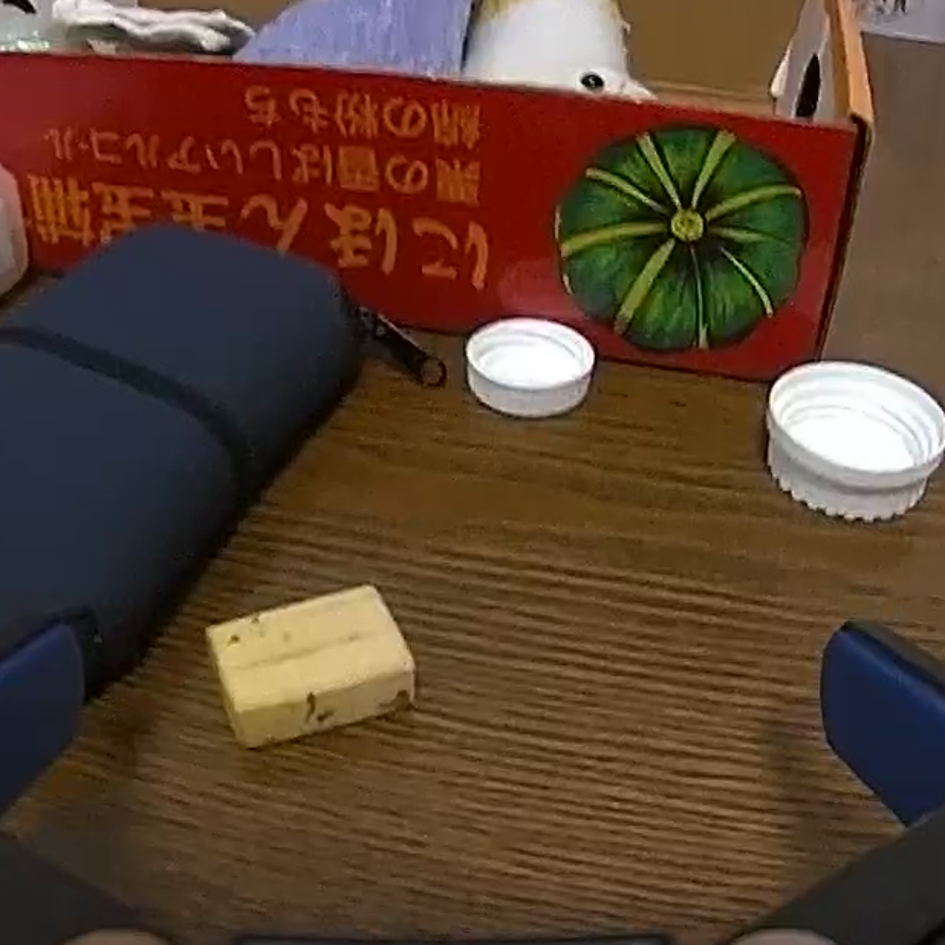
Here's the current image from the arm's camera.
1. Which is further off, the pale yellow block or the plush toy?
plush toy
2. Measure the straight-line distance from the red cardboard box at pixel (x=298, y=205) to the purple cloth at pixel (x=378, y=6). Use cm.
11.8
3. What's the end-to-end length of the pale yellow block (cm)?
3.2
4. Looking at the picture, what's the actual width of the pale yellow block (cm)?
2.3
